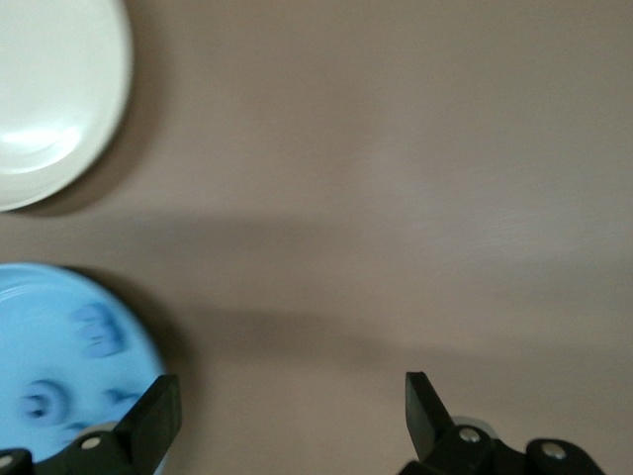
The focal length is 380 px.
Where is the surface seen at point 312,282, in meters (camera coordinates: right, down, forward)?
(-0.004, 0.030, 0.262)

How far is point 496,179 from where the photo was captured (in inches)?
9.90

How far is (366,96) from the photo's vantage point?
0.26 m

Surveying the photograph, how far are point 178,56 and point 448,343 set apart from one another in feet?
0.89

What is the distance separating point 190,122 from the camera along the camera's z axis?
0.26m

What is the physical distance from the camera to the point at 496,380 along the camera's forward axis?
255 mm

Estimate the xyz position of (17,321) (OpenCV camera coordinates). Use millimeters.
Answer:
(-218, 59, 274)

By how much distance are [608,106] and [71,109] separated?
364 millimetres

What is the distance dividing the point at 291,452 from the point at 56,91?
30.4 centimetres

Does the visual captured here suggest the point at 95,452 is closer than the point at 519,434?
Yes

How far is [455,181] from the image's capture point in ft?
0.83

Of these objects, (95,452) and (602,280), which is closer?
(95,452)

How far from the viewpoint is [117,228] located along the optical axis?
0.27m

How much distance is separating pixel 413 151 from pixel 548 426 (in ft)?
0.67

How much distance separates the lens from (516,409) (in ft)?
0.84

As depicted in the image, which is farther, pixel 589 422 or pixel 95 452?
pixel 589 422

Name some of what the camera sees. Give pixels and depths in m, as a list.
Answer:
- cream plate (49, 98): 0.270 m

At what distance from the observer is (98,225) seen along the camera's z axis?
10.68 inches
